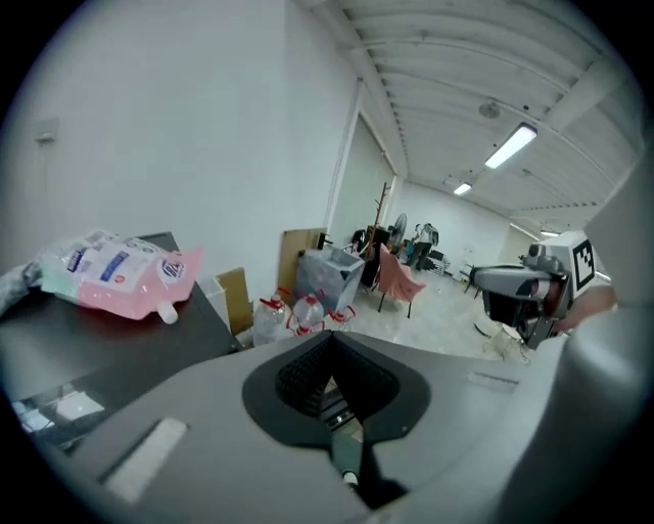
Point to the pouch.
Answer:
(118, 271)

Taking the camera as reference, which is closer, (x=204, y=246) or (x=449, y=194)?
(x=204, y=246)

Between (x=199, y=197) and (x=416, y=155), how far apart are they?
4.092m

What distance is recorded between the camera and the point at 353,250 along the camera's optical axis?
118.15 inches

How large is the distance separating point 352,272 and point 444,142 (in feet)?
9.393

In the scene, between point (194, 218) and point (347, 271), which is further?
point (347, 271)

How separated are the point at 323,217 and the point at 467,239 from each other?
523.0 centimetres

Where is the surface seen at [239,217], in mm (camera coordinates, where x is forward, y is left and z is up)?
(805, 526, 235)

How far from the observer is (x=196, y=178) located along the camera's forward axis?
52.7 centimetres

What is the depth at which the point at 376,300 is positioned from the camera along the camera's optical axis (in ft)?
7.753

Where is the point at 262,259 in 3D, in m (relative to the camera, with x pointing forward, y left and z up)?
(1.074, 0.499, -0.010)

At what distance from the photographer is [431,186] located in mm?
4296

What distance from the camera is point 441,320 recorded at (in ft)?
7.055

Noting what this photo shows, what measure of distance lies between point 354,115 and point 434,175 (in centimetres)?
381.5

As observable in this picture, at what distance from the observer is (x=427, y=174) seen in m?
3.851

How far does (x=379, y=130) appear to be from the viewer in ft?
6.480

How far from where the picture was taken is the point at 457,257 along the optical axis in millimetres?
4279

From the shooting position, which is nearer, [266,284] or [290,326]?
[290,326]
